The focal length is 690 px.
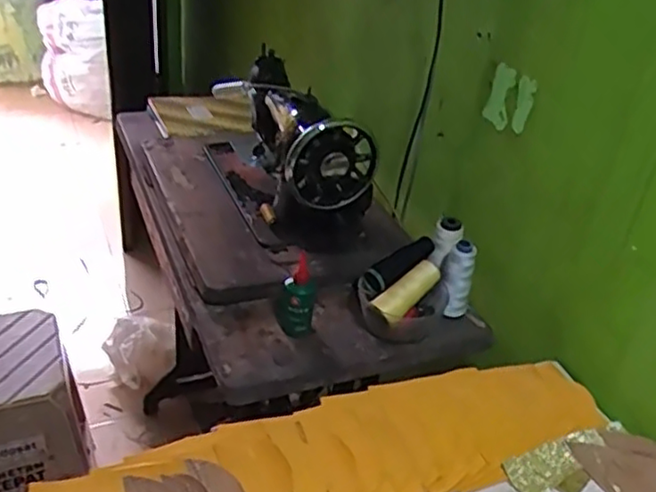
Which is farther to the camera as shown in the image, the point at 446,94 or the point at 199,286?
the point at 446,94

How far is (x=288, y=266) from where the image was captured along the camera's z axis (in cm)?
104.0

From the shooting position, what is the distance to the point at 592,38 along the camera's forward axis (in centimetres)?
81.3

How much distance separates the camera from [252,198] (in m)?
1.201

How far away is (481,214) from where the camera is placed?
1.060m

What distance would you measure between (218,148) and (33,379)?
56.1 centimetres

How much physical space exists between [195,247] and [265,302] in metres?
0.195

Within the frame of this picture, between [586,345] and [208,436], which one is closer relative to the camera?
[208,436]

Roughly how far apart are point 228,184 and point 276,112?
6.66 inches

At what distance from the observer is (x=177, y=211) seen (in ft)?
3.865

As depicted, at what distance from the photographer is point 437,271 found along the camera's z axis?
0.972m

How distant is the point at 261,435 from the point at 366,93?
810 millimetres

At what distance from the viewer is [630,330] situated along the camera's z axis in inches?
32.17

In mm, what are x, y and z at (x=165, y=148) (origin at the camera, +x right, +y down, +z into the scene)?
(-318, -191, 1351)

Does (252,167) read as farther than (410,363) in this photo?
Yes

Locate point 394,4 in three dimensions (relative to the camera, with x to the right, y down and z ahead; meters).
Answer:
(0.125, -0.453, 1.297)

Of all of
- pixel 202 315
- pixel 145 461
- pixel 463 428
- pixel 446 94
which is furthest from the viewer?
pixel 446 94

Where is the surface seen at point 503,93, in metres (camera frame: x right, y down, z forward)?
(0.245, -0.214, 0.966)

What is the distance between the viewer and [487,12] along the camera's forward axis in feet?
3.218

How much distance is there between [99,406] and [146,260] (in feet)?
2.210

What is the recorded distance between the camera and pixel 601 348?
859mm

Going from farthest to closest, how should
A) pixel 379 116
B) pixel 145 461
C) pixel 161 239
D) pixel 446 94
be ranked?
pixel 379 116, pixel 161 239, pixel 446 94, pixel 145 461

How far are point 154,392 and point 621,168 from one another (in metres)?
1.312
